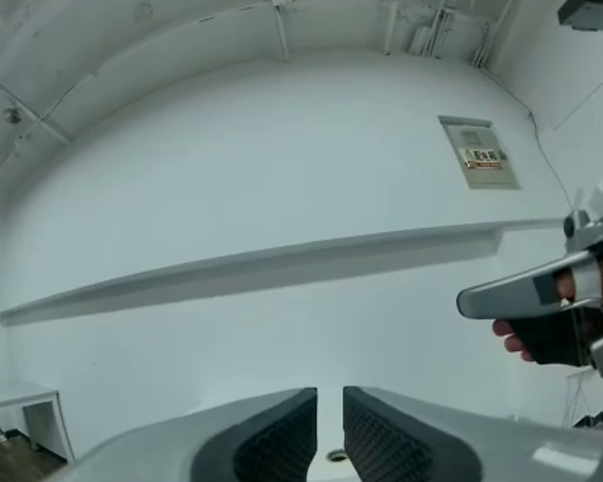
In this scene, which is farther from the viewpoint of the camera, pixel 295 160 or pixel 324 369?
pixel 295 160

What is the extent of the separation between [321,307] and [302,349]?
22.1cm

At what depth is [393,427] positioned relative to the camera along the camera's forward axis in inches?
2.06

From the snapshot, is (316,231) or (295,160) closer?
(316,231)

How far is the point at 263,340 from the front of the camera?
975 millimetres

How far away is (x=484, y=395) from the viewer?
71.0 cm

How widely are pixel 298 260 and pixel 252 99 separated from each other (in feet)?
3.603

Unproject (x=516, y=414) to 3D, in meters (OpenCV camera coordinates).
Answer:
(1.190, 0.915, 0.615)

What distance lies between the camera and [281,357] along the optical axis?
3.068ft

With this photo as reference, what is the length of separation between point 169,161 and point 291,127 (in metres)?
0.745

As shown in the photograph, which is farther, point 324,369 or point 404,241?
point 404,241

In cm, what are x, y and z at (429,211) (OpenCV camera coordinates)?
(59.1, -15.9, 93.3)

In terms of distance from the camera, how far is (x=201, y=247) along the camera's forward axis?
1010 mm

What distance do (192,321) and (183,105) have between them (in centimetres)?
149.5

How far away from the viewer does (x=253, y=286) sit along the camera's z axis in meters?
1.077

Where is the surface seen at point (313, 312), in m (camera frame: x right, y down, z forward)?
(0.051, 0.339, 0.994)

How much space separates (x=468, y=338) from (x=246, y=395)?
46.02 inches

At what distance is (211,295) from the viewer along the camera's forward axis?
1.090 meters

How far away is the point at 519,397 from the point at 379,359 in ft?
2.982

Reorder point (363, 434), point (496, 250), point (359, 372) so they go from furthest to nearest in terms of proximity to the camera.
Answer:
point (496, 250) → point (359, 372) → point (363, 434)

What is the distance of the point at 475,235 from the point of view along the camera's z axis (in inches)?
40.23

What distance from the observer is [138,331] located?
3.523ft

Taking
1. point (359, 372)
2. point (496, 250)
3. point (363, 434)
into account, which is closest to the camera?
point (363, 434)
